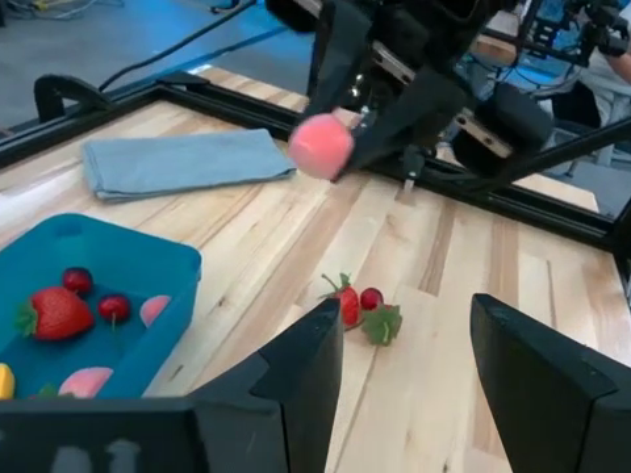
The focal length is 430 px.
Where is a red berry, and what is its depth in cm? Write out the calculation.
Position in the image: (76, 280)
Opposite edges: (63, 273), (92, 287)
Span in pixels = √((92 − 63)² + (287 − 273)²) = 32 px
Real span ≈ 2.5 cm
Depth = focal length × real span ÷ span in pixels = 430 × 2.5 ÷ 32 = 33.6 cm
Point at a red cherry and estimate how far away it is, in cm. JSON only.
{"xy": [115, 304], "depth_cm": 33.6}
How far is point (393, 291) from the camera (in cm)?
44.8
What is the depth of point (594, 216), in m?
0.634
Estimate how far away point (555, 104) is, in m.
2.175
